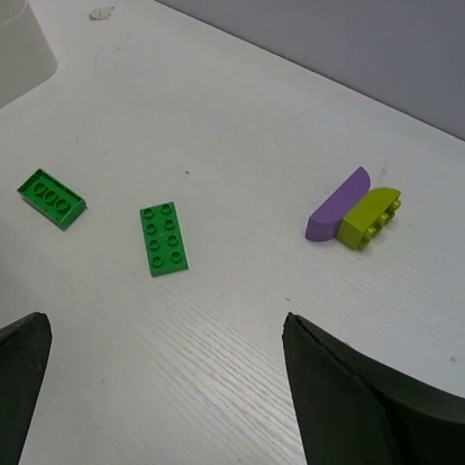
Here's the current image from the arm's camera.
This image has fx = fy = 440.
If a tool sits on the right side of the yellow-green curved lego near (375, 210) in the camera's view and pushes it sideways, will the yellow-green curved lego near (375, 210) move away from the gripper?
No.

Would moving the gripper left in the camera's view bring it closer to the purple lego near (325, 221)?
No.

